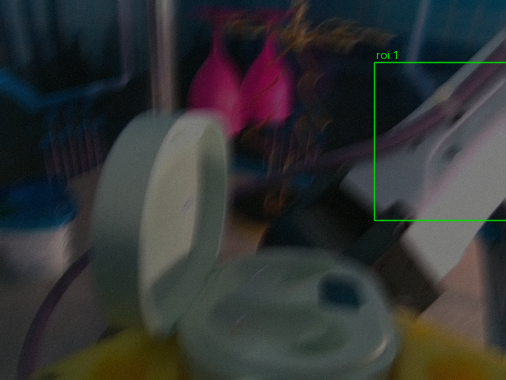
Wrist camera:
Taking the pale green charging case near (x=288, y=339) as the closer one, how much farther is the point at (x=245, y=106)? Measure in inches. 23.3 inches.
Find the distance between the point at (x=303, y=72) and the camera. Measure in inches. 29.4 inches.
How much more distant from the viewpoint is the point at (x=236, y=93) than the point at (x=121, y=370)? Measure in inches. 20.5 inches.
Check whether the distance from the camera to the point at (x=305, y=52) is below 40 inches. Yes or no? Yes.
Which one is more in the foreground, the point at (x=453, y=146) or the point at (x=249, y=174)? The point at (x=453, y=146).
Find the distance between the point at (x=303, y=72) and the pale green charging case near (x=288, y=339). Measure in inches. 28.6 inches.
